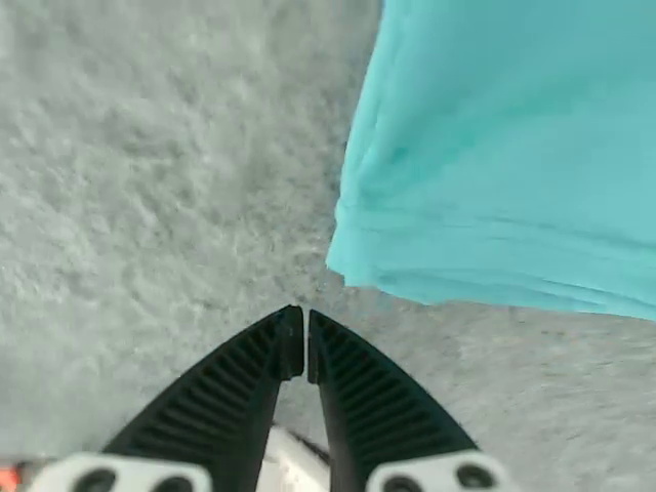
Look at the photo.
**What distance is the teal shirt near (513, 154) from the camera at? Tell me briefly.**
Its depth is about 5.3 inches.

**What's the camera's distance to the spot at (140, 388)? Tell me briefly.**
Around 10.0 inches.

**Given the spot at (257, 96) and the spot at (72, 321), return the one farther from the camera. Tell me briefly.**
It's the spot at (72, 321).

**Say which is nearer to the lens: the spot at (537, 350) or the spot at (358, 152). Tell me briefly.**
It's the spot at (358, 152).

